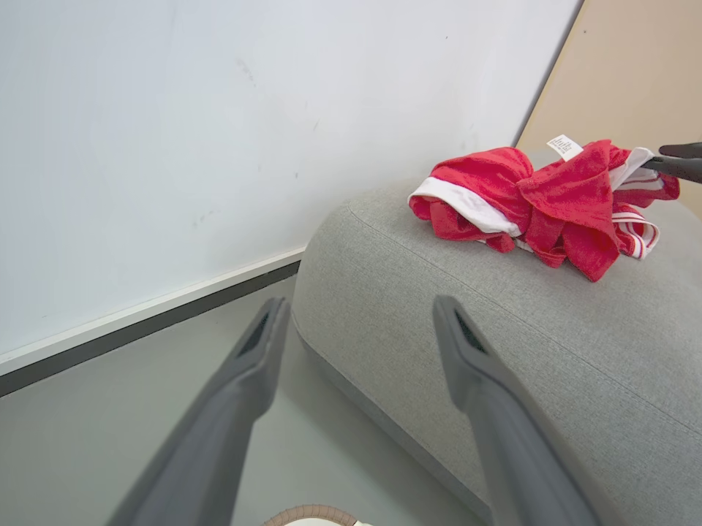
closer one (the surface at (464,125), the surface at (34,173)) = the surface at (34,173)
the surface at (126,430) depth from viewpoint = 0.479 m
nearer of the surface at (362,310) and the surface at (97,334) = the surface at (362,310)
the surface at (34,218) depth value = 0.410 m
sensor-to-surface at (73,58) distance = 0.365 m
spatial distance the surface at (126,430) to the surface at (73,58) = 0.464 m
